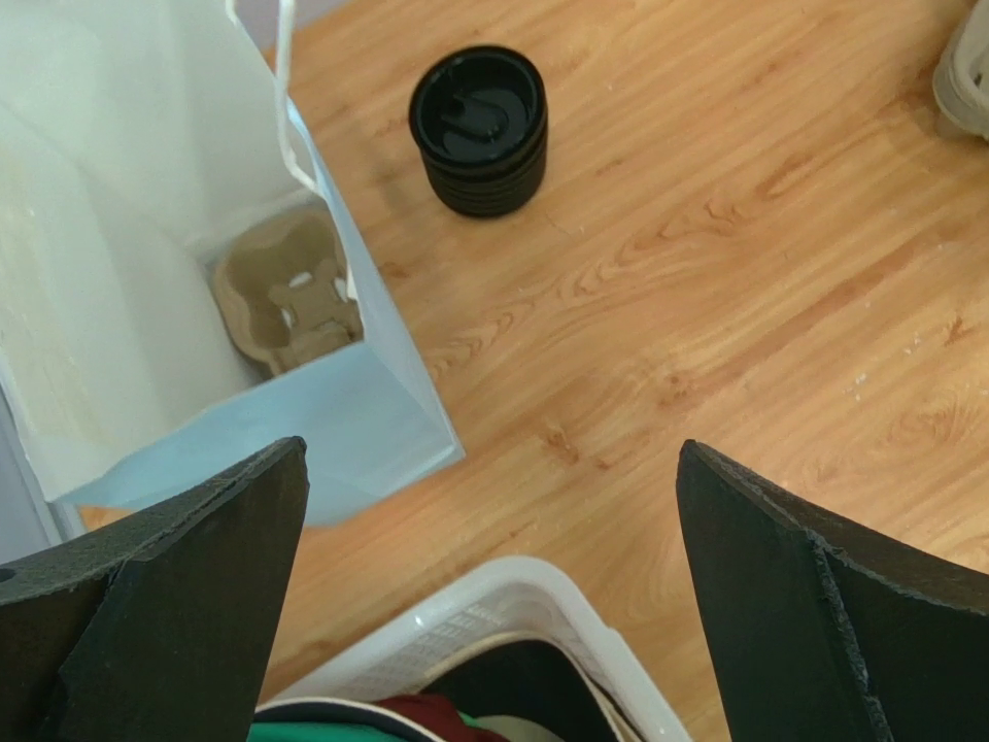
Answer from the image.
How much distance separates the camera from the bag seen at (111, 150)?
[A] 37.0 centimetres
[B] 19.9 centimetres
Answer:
[A]
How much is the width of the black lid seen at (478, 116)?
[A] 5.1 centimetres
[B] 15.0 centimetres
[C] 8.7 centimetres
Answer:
[C]
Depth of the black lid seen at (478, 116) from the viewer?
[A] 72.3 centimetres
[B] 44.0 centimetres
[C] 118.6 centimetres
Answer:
[B]
